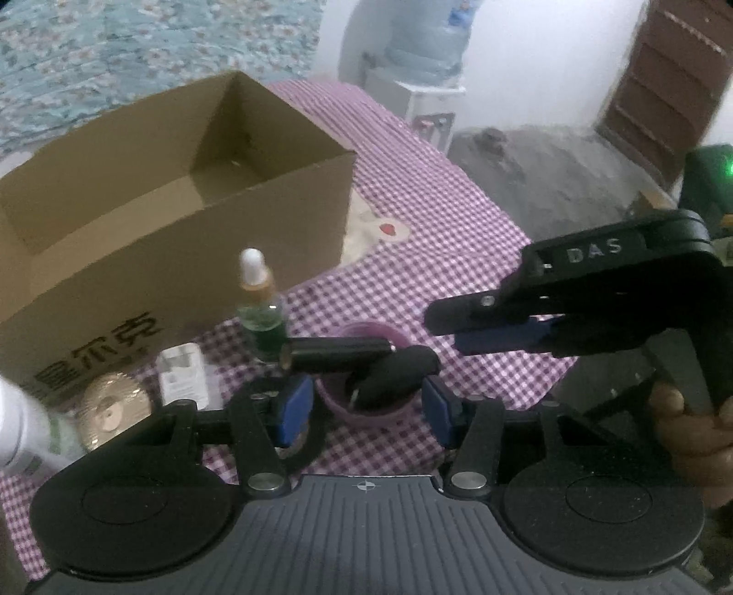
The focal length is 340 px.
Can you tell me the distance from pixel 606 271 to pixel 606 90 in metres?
2.648

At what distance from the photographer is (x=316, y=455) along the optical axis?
0.200 metres

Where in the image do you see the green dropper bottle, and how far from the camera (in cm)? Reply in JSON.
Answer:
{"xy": [259, 315], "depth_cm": 18.7}

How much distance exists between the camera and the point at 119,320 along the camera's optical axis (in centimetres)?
16.6

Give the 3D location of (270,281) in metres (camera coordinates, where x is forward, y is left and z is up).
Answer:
(0.178, 0.053, 0.011)

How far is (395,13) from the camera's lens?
766 mm

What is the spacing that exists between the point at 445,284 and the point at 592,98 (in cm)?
237.7

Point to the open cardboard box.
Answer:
(138, 237)

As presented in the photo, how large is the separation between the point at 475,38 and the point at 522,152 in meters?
0.617

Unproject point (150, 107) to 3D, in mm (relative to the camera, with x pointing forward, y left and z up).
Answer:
(241, 210, 186)

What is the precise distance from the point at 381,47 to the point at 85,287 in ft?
3.746

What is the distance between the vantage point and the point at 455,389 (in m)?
0.237

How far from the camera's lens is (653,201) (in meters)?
1.189

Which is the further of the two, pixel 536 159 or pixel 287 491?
pixel 536 159

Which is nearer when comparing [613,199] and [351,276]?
[351,276]

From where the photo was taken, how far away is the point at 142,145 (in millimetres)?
264

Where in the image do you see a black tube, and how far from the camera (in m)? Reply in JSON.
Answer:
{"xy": [336, 357], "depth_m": 0.200}

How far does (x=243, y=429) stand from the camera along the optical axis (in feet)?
0.264

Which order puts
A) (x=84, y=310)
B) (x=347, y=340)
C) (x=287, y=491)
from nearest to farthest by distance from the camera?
(x=287, y=491)
(x=84, y=310)
(x=347, y=340)

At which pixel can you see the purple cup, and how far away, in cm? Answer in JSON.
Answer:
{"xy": [367, 403], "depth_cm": 19.8}

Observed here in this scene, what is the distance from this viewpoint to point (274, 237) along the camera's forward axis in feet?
0.686
